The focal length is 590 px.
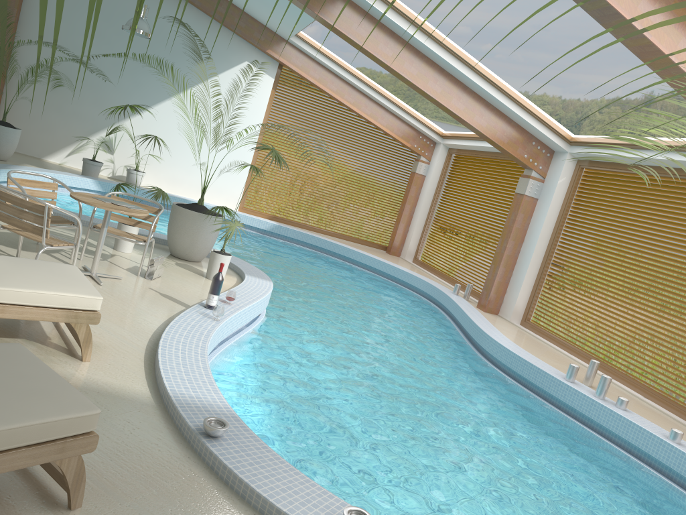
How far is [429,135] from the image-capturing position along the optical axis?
14754 millimetres

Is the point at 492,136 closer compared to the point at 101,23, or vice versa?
the point at 492,136

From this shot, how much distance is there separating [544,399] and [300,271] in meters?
4.92

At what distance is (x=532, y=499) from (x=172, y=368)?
9.05ft

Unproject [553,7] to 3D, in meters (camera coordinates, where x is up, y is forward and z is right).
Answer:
(7.86, 18.66, 6.62)

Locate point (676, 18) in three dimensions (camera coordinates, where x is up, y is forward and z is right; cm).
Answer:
(30, 74, 42)

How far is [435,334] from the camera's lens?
884 cm

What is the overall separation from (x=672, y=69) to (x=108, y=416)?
4.96 meters

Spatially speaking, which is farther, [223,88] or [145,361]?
[223,88]

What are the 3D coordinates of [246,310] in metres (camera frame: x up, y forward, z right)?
(-0.53, 5.91, -0.96)

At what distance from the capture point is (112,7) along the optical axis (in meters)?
12.8

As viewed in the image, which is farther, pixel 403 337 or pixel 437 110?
pixel 437 110

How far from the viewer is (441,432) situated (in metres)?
5.11

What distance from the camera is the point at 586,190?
1011cm

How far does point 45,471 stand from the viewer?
8.45 feet

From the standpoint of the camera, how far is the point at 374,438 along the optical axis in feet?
15.0

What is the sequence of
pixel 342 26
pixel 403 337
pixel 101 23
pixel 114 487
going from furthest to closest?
pixel 101 23 > pixel 342 26 > pixel 403 337 > pixel 114 487

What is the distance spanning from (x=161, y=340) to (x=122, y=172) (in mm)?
10258

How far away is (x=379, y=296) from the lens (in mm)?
10591

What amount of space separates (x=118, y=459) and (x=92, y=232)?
5.24 m

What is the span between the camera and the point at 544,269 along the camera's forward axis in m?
10.2

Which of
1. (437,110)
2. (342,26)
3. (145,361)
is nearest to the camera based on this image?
(145,361)

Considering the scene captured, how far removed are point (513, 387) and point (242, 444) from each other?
4.90 meters
